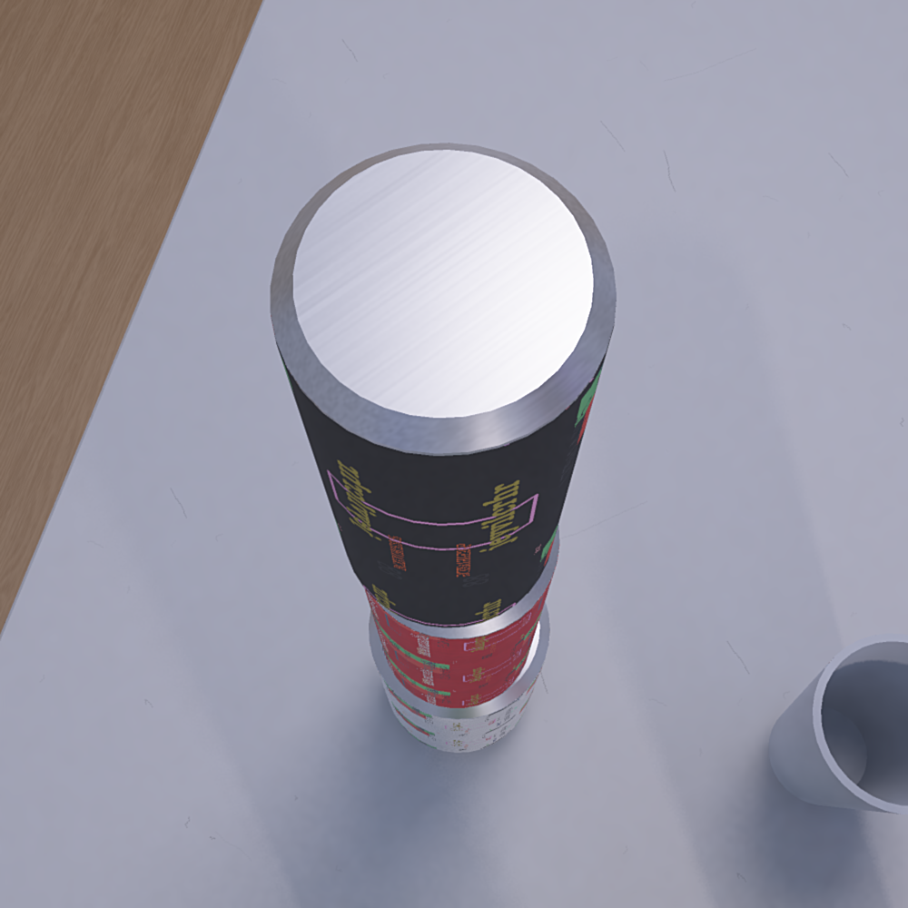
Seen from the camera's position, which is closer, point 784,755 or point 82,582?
point 784,755

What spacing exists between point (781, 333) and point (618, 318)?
82 millimetres

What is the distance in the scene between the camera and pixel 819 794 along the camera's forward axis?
0.48 m

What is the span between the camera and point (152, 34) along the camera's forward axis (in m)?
1.59

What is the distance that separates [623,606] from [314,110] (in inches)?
12.37

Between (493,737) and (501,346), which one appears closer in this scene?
(501,346)

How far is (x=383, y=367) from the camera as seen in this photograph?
0.575ft

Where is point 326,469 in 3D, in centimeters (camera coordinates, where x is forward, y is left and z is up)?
(21.3, 2.3, -0.3)

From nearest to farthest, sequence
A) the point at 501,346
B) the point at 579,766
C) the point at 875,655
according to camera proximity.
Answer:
the point at 501,346, the point at 875,655, the point at 579,766

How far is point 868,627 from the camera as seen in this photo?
55.6 centimetres

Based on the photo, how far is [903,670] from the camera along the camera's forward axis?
18.56 inches

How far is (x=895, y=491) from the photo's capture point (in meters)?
0.58

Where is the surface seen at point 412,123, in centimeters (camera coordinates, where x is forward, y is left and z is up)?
(64.9, 2.2, 17.8)

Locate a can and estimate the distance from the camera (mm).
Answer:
(444, 368), 175 mm

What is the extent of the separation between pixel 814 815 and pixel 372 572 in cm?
34.4

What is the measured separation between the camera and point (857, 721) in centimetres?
53.3

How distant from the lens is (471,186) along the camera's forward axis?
0.18m

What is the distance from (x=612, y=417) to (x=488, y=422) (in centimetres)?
42.5
